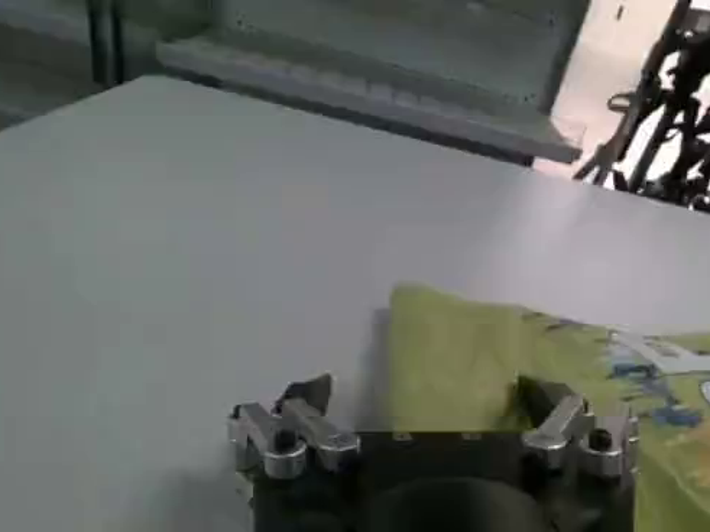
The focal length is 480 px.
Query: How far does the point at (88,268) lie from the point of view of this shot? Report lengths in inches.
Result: 10.5
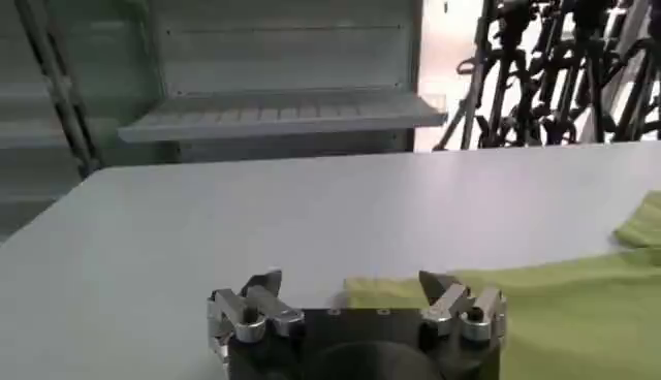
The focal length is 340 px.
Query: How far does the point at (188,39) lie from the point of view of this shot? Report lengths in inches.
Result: 44.5
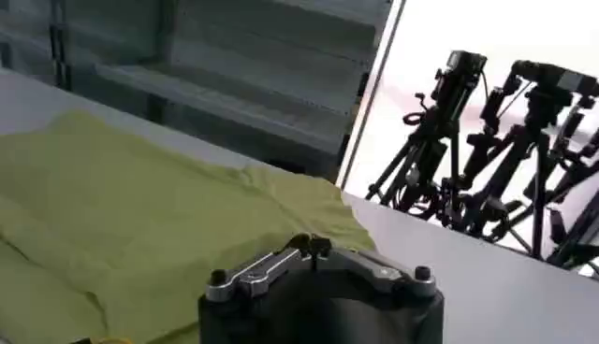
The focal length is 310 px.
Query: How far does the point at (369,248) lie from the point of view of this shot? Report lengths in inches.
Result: 14.5
